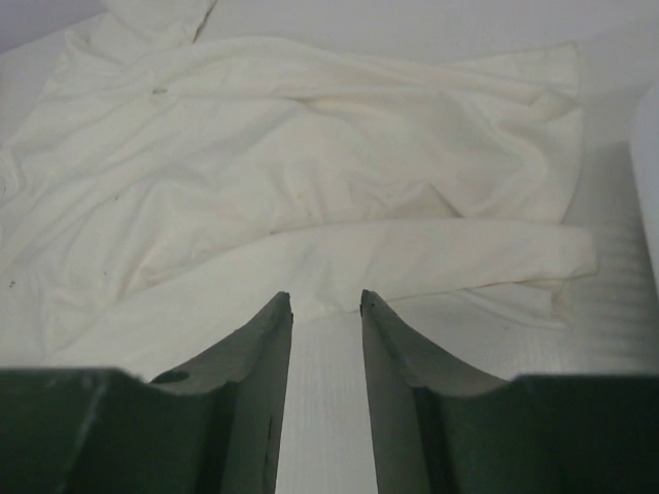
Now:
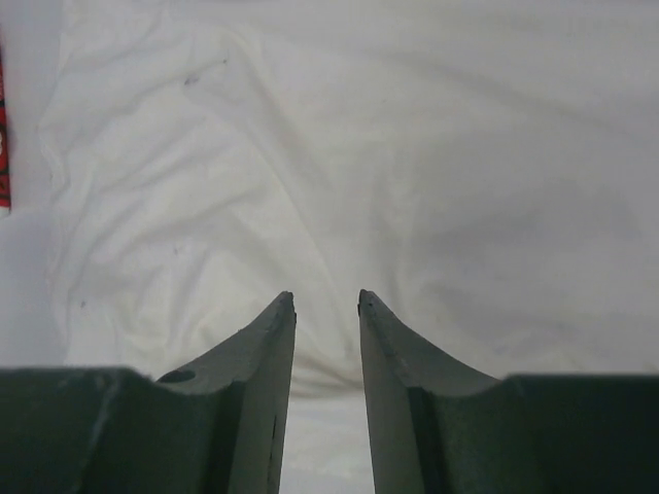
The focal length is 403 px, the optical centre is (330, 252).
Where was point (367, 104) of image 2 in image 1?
[300, 159]
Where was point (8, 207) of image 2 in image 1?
out of view
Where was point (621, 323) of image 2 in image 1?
[458, 314]
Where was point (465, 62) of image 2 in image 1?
[369, 139]
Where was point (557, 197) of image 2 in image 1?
[421, 227]
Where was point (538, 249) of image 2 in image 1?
[407, 261]
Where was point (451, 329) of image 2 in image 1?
[343, 323]
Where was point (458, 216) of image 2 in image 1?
[355, 238]
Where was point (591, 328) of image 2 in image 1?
[440, 318]
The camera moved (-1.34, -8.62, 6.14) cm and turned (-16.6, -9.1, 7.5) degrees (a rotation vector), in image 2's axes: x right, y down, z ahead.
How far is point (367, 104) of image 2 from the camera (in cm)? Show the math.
Same point in image 1: (300, 159)
Lens distortion: small
Corrected for the turn = (300, 159) rotated by (16.6, 9.1, -7.5) degrees = (343, 25)
Disparity in y = 25 − 104 = -79 px
Pixels from centre = 25 − 252 = -227 px
Depth = (focal length × move down − pixels from centre × move ahead) / disparity = (403 × (-8.62) − (-227) × 6.14) / (-79) = (-3473.86 − (-1393.78)) / (-79) = -2080.08 / (-79) = 26.3 cm
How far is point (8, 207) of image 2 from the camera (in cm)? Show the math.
Same point in image 1: out of view, so can't triangulate
Depth ≈ 53.7 cm
